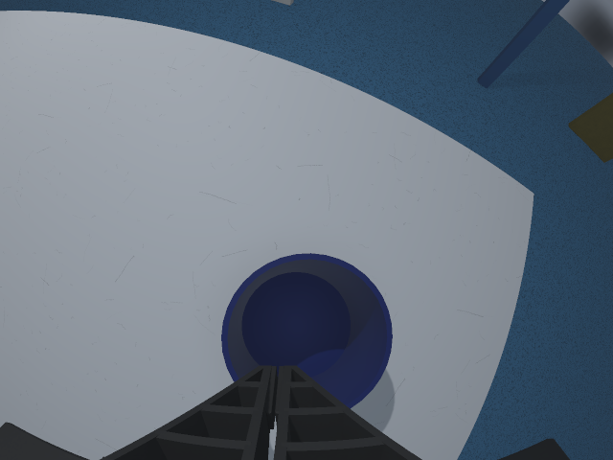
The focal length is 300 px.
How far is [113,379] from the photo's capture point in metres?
0.182

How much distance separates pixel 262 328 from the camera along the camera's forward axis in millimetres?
204

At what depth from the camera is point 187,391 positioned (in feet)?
0.621

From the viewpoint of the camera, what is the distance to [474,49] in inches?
63.70

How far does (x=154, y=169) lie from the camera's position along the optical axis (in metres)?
0.224

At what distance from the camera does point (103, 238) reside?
0.677ft

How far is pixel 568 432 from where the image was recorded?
3.567 feet

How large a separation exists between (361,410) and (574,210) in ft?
6.968

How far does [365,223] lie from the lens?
0.234 meters

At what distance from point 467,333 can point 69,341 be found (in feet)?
1.106

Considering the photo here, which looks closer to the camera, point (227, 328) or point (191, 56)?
point (227, 328)

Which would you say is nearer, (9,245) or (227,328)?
(227,328)

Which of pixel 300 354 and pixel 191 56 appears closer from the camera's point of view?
pixel 300 354

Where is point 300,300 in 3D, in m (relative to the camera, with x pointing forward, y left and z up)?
(0.211, 0.004, -0.050)

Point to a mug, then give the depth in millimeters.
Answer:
(310, 324), 208 millimeters

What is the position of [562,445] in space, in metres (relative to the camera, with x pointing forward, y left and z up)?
(1.065, -1.639, -1.376)

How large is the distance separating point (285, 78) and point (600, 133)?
8.626 ft

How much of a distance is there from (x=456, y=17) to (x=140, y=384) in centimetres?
262.0
